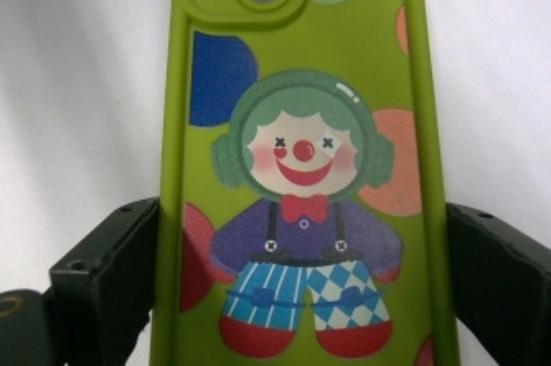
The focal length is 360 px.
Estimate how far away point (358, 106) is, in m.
0.086
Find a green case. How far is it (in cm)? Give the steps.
Location: (304, 304)
Edges: (160, 192), (442, 192)
Size in pixels = 442 - 160 = 282 px
Actual size ≈ 6.4 cm
Distance from the camera = focal length × actual size / size in pixels = 360 × 6.4 / 282 = 8.2 cm
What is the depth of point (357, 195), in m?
0.082
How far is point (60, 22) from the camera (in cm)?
12.5
